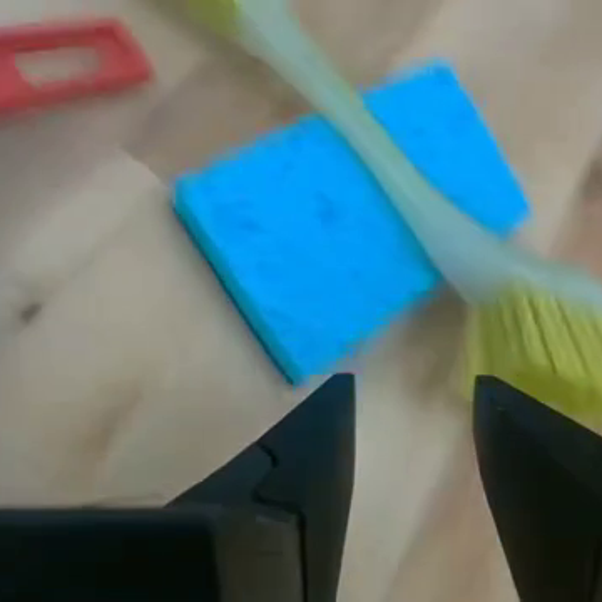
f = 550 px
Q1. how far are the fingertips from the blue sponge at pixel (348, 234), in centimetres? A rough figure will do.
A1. 8 centimetres

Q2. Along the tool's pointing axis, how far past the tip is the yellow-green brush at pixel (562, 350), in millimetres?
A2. 67 millimetres

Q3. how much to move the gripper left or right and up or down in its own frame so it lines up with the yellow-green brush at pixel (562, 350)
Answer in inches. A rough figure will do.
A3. 2 inches to the right, 1 inch down

